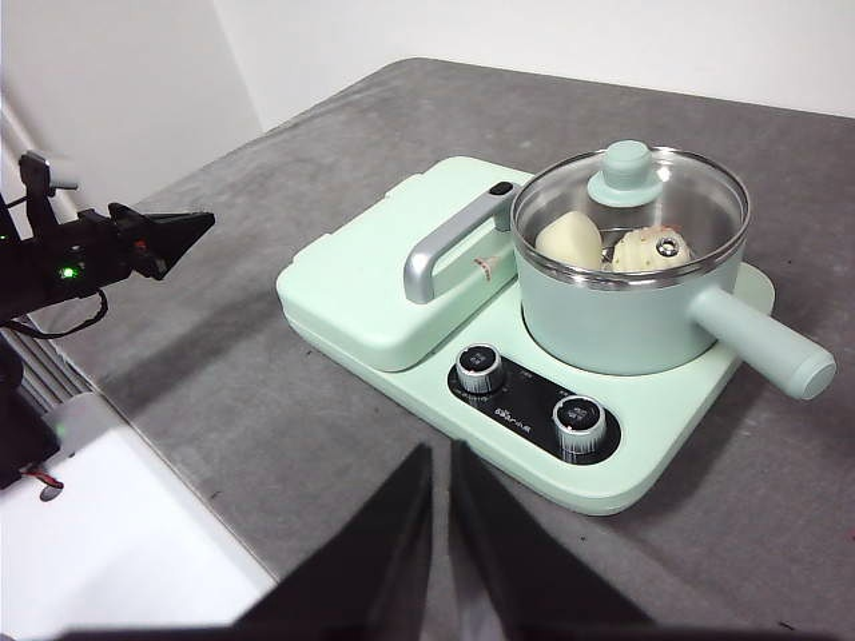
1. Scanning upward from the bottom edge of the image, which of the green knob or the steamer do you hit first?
the steamer
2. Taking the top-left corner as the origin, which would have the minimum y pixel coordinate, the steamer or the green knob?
the green knob
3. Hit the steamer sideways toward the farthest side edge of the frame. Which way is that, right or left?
left
